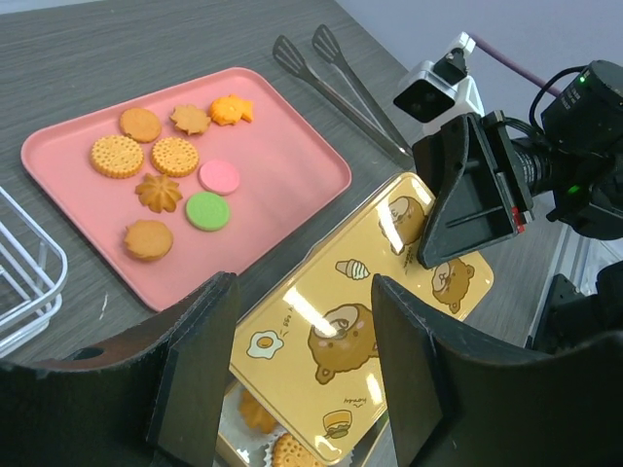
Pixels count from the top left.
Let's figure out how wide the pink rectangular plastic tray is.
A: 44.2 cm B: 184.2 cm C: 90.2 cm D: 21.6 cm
D
